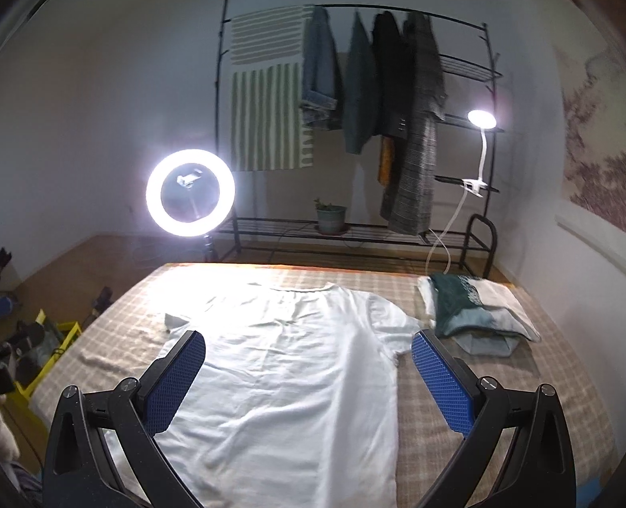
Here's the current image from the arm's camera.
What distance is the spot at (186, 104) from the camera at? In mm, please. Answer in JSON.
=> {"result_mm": 1378}
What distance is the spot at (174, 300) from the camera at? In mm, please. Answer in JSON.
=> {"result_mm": 527}
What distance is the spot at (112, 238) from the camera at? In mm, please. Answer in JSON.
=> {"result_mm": 1853}
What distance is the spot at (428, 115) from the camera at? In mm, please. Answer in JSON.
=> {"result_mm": 721}
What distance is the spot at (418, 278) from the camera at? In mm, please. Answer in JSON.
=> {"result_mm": 590}
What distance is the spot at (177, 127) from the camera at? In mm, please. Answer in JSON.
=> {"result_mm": 1450}
